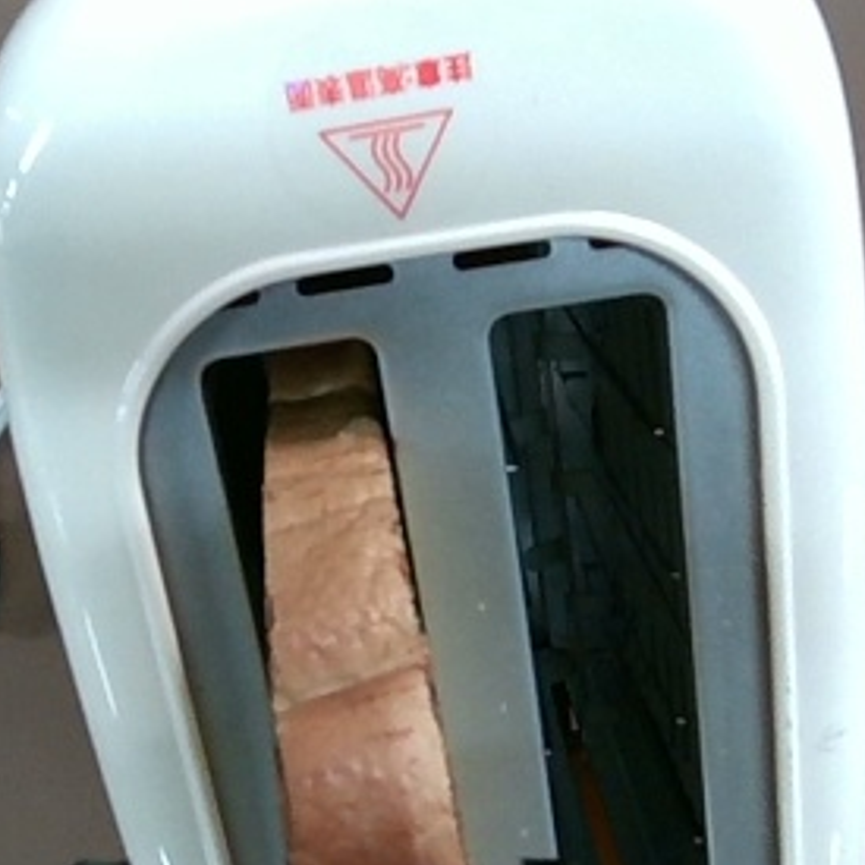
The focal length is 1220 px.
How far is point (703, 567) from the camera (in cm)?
18.6
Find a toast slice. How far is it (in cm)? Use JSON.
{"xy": [363, 759], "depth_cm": 12.6}
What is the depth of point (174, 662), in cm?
18.4
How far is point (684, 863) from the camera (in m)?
0.213
